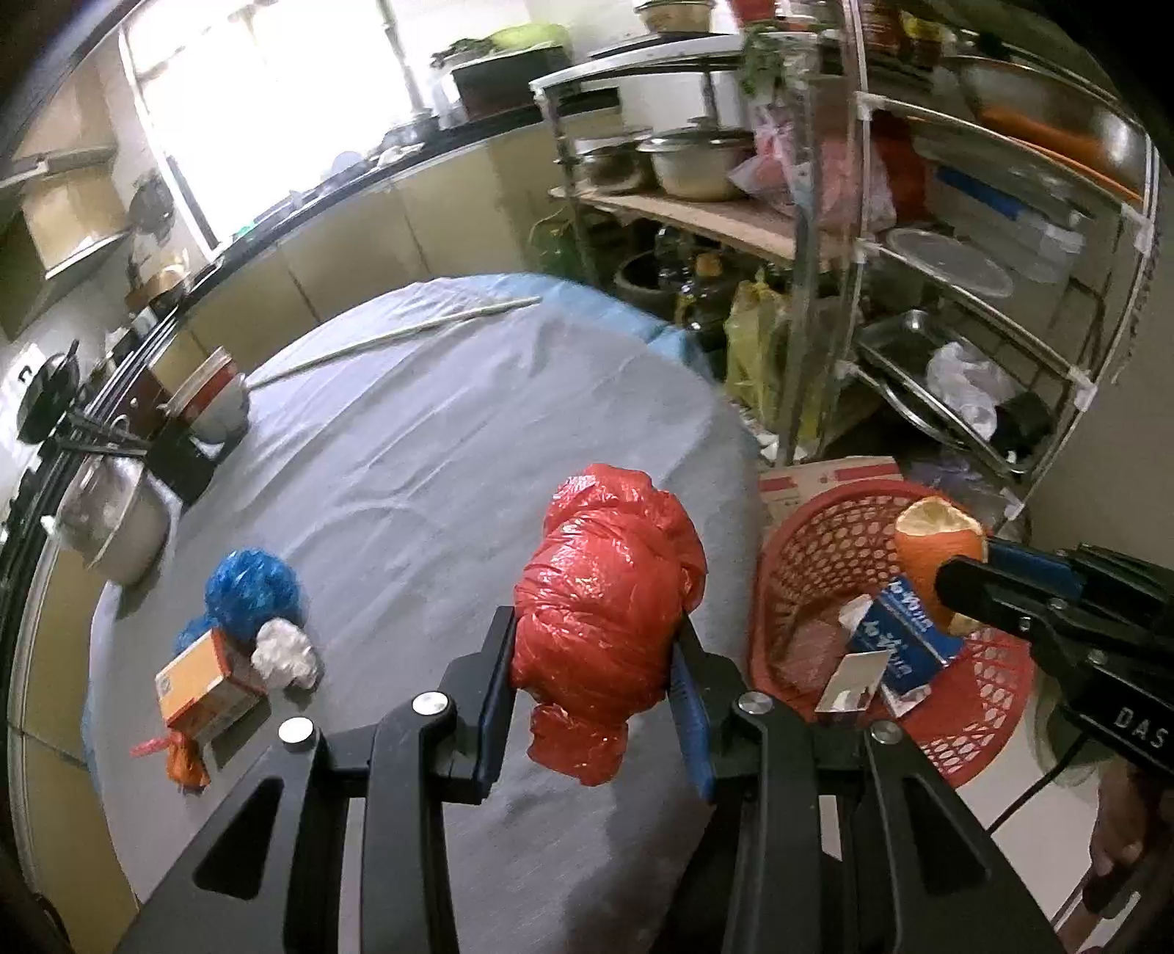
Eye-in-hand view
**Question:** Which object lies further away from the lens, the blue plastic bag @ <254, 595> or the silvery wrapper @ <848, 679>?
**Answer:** the silvery wrapper

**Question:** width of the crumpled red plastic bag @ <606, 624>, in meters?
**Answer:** 0.04 m

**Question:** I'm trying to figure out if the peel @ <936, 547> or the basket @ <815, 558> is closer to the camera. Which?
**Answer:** the peel

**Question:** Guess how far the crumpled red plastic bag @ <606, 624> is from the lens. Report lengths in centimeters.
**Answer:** 10 cm

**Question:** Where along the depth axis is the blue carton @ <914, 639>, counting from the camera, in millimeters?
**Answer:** 280 mm

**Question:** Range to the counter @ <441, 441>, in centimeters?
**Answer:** 35 cm

